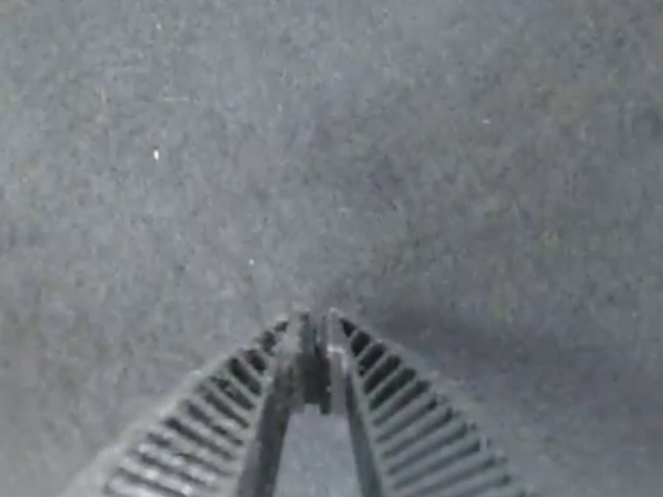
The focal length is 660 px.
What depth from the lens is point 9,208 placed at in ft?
0.494

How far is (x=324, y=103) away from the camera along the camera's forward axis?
0.135 m

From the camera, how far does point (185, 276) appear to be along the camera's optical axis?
0.464ft

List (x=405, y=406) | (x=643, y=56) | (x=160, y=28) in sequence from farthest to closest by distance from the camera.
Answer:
(x=160, y=28)
(x=643, y=56)
(x=405, y=406)

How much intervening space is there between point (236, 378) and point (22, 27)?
0.097 metres

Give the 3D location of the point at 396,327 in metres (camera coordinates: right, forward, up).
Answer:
(0.013, 0.132, -0.016)

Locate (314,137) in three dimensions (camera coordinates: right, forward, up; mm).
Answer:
(-3, 135, 23)

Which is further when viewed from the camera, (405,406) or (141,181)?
(141,181)

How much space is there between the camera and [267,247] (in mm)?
137

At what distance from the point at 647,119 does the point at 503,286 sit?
41 mm

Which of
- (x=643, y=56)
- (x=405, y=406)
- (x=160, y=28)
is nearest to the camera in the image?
(x=405, y=406)

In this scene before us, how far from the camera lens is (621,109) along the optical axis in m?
0.122

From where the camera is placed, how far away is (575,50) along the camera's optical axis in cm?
12.4

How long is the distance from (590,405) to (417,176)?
0.179ft

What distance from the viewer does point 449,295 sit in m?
0.129

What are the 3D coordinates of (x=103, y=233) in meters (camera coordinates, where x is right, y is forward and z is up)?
(-0.049, 0.146, 0.003)

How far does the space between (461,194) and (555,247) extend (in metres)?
0.020

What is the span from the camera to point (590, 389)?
124 millimetres

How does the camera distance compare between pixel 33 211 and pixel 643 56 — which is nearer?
pixel 643 56

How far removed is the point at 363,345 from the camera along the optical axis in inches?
4.66

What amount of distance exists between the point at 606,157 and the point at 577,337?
1.35 inches

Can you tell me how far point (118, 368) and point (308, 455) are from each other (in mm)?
45
